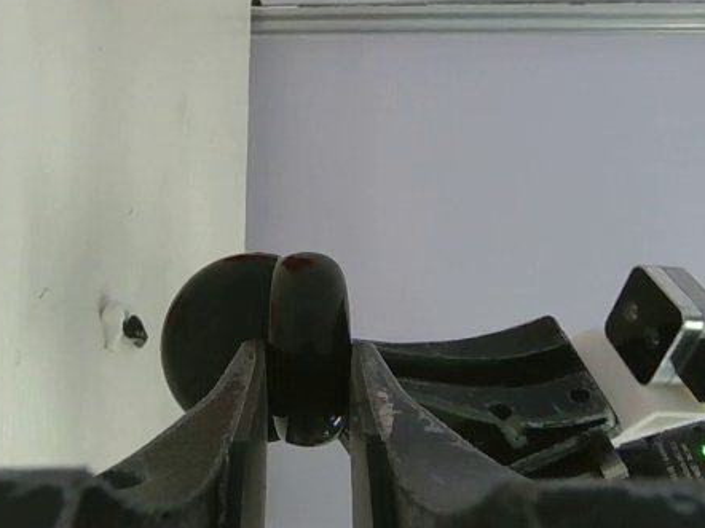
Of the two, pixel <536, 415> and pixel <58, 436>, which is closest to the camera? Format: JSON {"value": "pixel <536, 415>"}
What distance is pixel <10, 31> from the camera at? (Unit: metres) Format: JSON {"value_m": 0.274}
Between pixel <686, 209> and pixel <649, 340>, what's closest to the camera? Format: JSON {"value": "pixel <649, 340>"}
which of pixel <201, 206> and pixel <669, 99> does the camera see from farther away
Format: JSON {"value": "pixel <669, 99>"}
